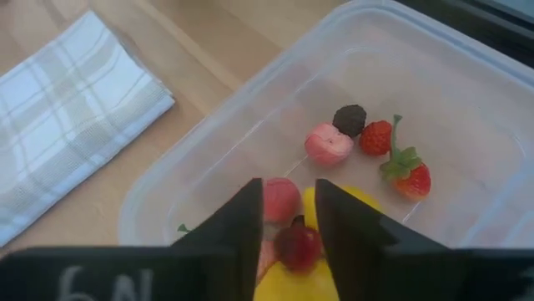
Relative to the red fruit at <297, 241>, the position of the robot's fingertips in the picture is higher.
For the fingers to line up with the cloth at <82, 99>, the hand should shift 17.6 centimetres to the left.
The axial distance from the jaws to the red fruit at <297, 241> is 1.9 centimetres.
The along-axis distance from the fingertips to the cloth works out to 14.2 centimetres.
